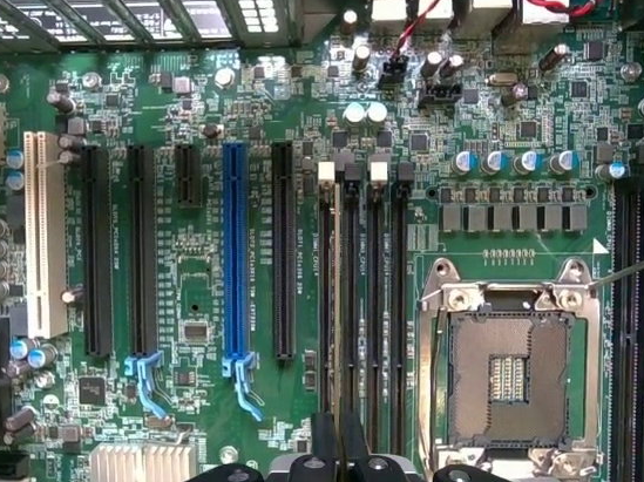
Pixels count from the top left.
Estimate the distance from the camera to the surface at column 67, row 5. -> 16.4 centimeters
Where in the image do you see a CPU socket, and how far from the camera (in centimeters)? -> column 508, row 372, 19.9 centimeters
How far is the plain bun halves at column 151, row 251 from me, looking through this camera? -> no plain bun halves visible
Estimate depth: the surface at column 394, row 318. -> 19.9 centimeters
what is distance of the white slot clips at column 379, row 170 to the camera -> 18.1 centimeters
